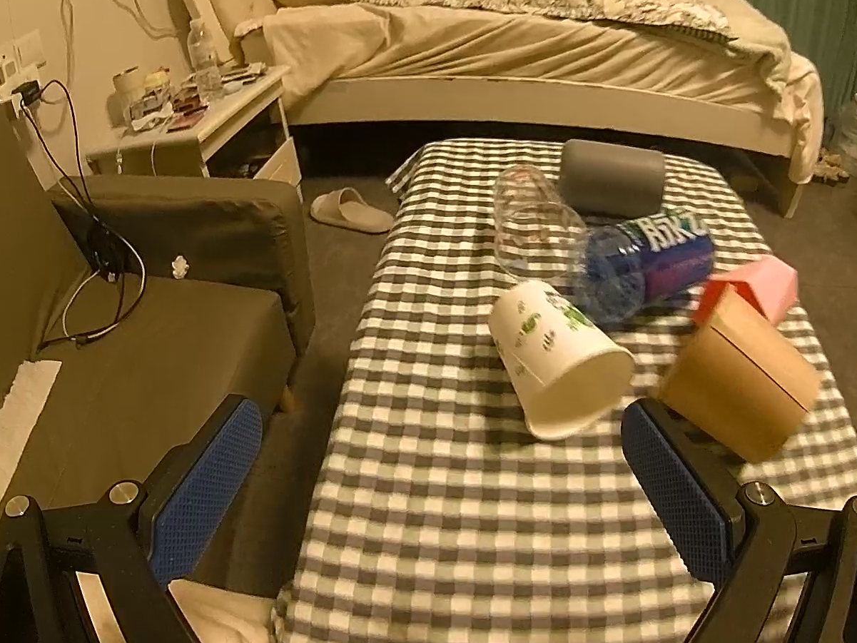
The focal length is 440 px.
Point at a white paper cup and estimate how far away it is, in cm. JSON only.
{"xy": [569, 374], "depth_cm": 21.6}
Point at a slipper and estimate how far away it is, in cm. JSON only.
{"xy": [342, 207], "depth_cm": 129.5}
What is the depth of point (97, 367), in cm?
52.3
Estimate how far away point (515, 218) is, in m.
0.418
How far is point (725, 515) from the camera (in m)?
0.059
